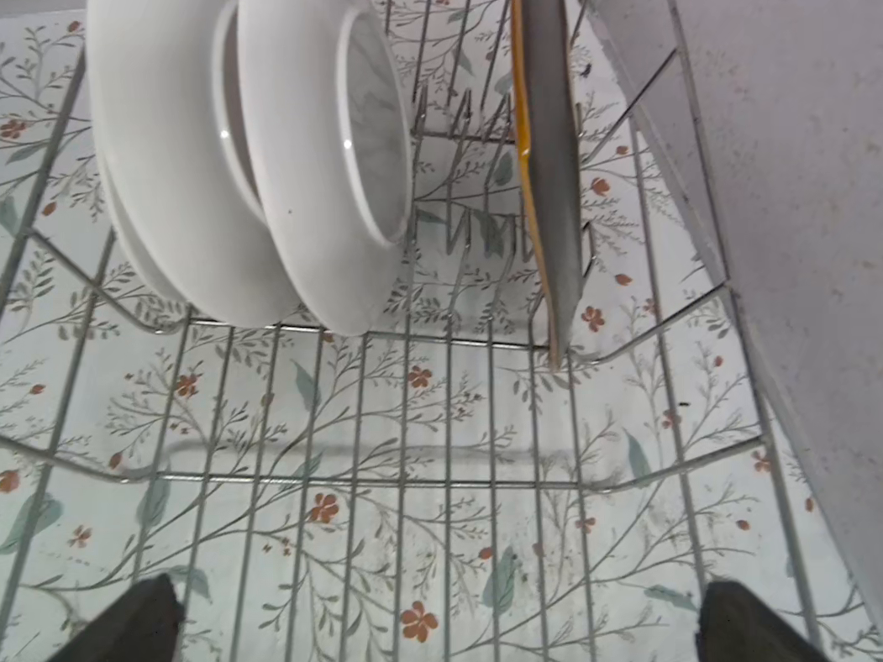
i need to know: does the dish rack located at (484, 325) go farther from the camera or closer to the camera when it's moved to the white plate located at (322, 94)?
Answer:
closer
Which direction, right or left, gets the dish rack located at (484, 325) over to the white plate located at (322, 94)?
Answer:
left
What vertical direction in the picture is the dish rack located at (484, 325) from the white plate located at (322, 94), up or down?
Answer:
down
